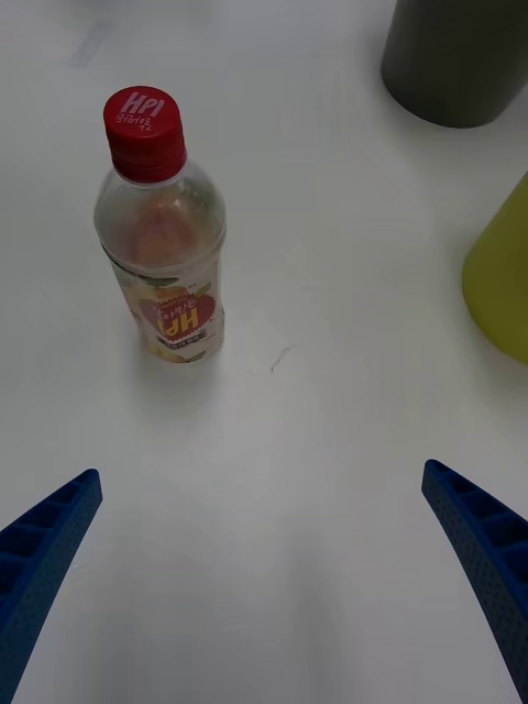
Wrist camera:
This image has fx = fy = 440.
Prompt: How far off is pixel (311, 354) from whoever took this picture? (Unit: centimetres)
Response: 35.8cm.

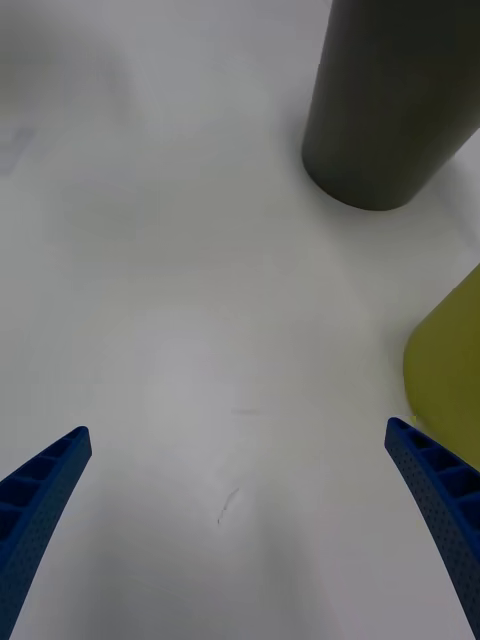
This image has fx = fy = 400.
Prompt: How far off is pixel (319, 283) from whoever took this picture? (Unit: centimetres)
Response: 40.0cm.

